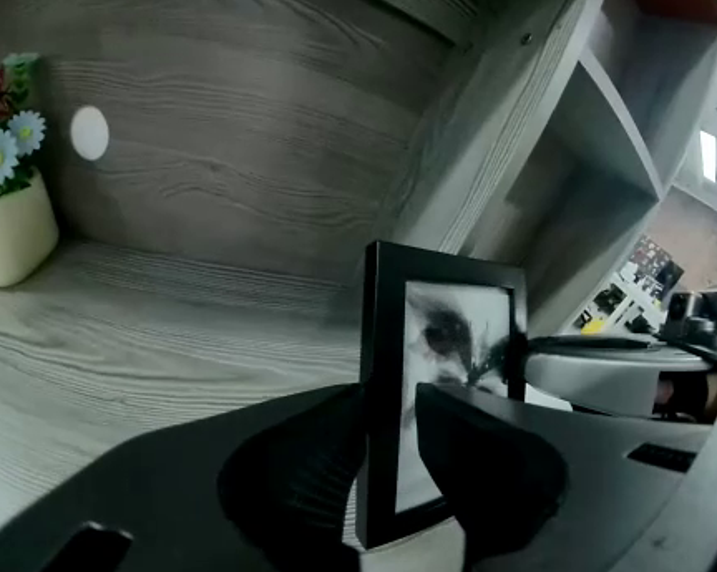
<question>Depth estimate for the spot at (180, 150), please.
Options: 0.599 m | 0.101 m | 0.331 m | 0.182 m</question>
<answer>0.182 m</answer>
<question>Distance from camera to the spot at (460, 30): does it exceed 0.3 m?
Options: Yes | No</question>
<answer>No</answer>
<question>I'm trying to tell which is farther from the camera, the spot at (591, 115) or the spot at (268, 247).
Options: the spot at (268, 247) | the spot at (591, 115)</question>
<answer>the spot at (268, 247)</answer>
